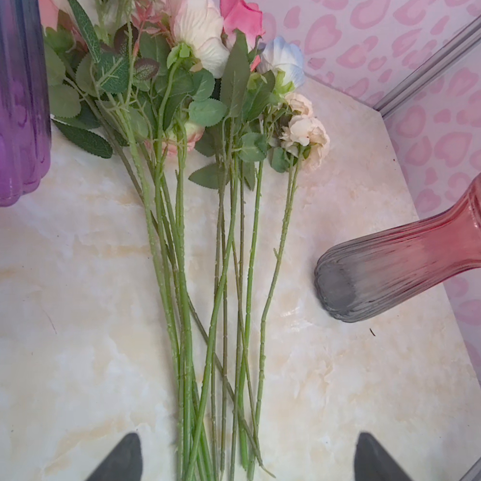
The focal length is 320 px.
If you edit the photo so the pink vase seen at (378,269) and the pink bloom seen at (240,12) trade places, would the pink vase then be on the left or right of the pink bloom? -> Left
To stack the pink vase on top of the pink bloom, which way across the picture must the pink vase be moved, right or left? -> Left
